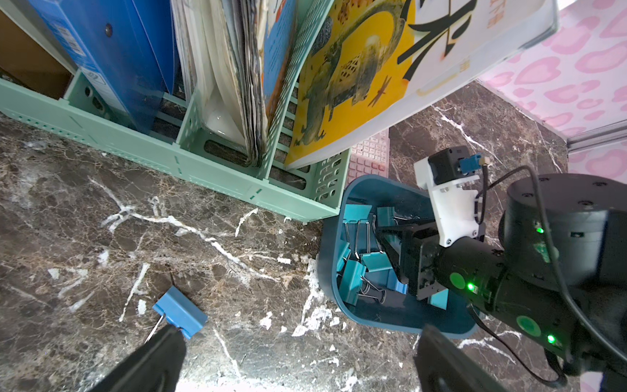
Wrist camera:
**Does the binder clips at pixel x=358, y=264 or the mint-green file organizer at pixel x=222, y=170 sit farther from the camera?**
the binder clips

**camera-to-pixel x=483, y=105 minus camera-to-pixel x=16, y=25?**
about 38.3 centimetres

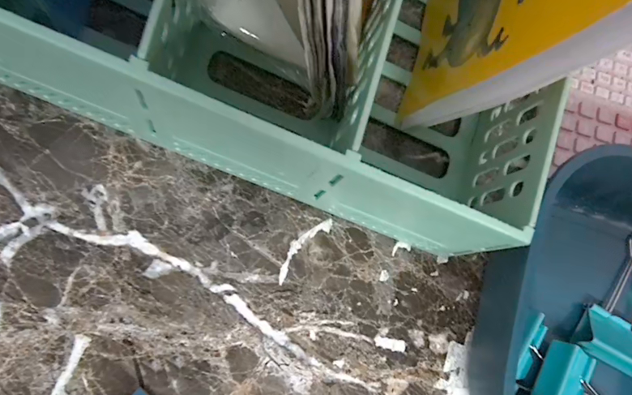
**Does pixel x=433, y=202 or pixel x=188, y=254 sit farther from the camera?**
pixel x=188, y=254

